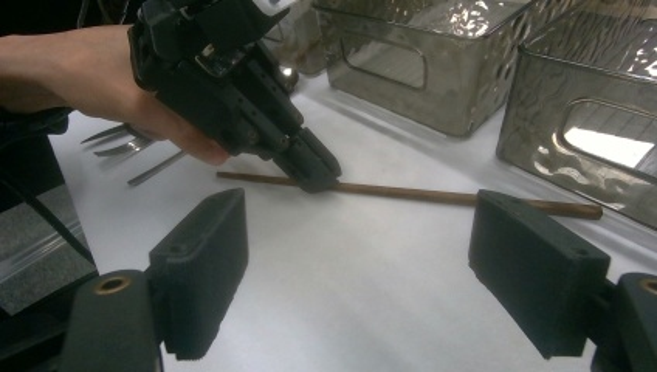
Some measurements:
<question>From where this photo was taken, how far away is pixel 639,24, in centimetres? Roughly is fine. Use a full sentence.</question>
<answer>Measured from the camera, pixel 639,24 is 31 centimetres away.</answer>
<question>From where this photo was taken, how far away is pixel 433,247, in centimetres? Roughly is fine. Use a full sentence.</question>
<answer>Measured from the camera, pixel 433,247 is 19 centimetres away.</answer>
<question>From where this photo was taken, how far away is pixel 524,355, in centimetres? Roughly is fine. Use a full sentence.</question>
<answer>Measured from the camera, pixel 524,355 is 15 centimetres away.</answer>
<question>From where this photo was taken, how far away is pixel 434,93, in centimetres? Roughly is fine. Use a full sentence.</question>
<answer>Measured from the camera, pixel 434,93 is 24 centimetres away.</answer>
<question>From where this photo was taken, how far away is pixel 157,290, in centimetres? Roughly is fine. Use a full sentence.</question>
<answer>Measured from the camera, pixel 157,290 is 7 centimetres away.</answer>
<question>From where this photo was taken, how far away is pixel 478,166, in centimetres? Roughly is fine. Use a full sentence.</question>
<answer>Measured from the camera, pixel 478,166 is 23 centimetres away.</answer>
